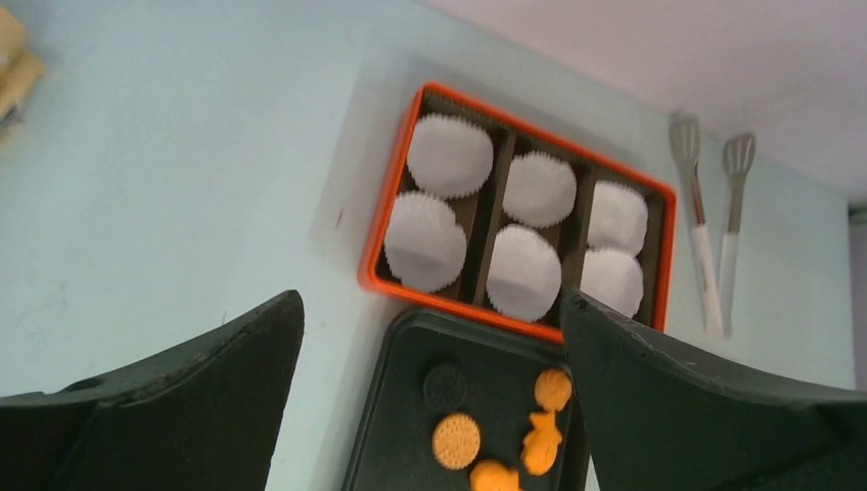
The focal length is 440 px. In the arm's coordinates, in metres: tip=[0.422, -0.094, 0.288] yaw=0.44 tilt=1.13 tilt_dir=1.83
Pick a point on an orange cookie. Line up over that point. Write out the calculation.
Orange cookie: at (456, 442)
Where the gripper would land: (327, 327)
Error right in the picture: about 0.122 m
Error up in the picture: about -0.106 m
Picture right, in the arm's axes = (cos(yaw), sin(yaw)) = (cos(0.44), sin(0.44)) = (0.905, 0.426)
Picture up, in the arm's axes = (-sin(yaw), cos(yaw)) = (-0.426, 0.905)
Move = error right * picture right + error up * picture up = 0.122 * (0.905, 0.426) + (-0.106) * (-0.426, 0.905) = (0.156, -0.044) m
Goal = tip + move = (0.422, -0.094) + (0.156, -0.044) = (0.578, -0.138) m
Length of the move = sqrt(0.156^2 + (-0.044)^2) = 0.162 m
Already lined up (within 0.02 m)? 0.162 >= 0.02, so no
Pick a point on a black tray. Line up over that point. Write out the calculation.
Black tray: at (501, 358)
Where the gripper would land: (327, 327)
Error right in the picture: about 0.177 m
Error up in the picture: about -0.030 m
Picture right, in the arm's axes = (cos(yaw), sin(yaw)) = (cos(0.44), sin(0.44)) = (0.905, 0.426)
Picture up, in the arm's axes = (-sin(yaw), cos(yaw)) = (-0.426, 0.905)
Move = error right * picture right + error up * picture up = 0.177 * (0.905, 0.426) + (-0.030) * (-0.426, 0.905) = (0.173, 0.048) m
Goal = tip + move = (0.422, -0.094) + (0.173, 0.048) = (0.595, -0.046) m
Length of the move = sqrt(0.173^2 + 0.048^2) = 0.180 m
Already lined up (within 0.02 m)? 0.180 >= 0.02, so no
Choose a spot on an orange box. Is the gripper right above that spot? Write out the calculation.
Orange box: at (518, 138)
Where the gripper would land: (327, 327)
Error right in the picture: about 0.183 m
Error up in the picture: about 0.194 m
Picture right, in the arm's axes = (cos(yaw), sin(yaw)) = (cos(0.44), sin(0.44)) = (0.905, 0.426)
Picture up, in the arm's axes = (-sin(yaw), cos(yaw)) = (-0.426, 0.905)
Move = error right * picture right + error up * picture up = 0.183 * (0.905, 0.426) + 0.194 * (-0.426, 0.905) = (0.083, 0.254) m
Goal = tip + move = (0.422, -0.094) + (0.083, 0.254) = (0.505, 0.160) m
Length of the move = sqrt(0.083^2 + 0.254^2) = 0.267 m
Lined up (within 0.02 m)? 0.267 >= 0.02, so no
